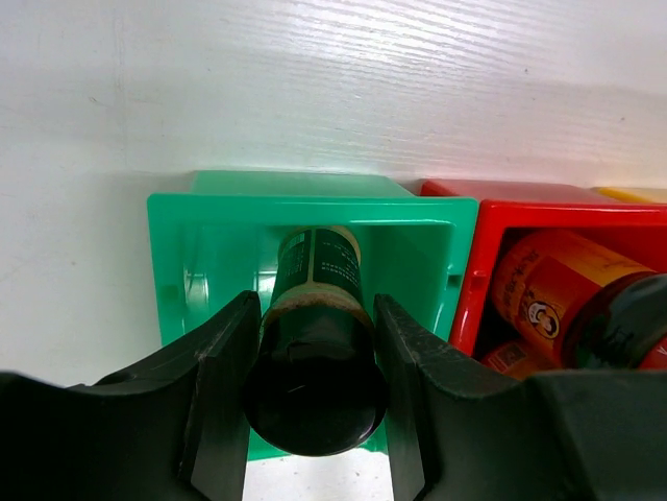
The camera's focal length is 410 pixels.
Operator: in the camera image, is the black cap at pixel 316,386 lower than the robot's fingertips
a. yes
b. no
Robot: a.
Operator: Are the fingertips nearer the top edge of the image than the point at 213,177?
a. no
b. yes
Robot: a.
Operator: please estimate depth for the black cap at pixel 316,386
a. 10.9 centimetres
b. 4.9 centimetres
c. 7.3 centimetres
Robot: a.
